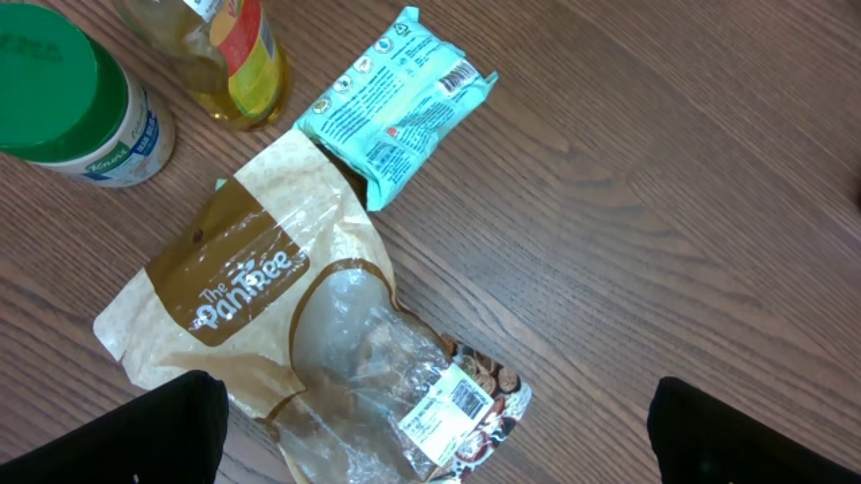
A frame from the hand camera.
farther from lens, the green-lidded jar or the teal packet	the teal packet
the white label span across	5 cm
the bag distance from viewpoint	22 cm
the white label depth (from camera)	25 cm
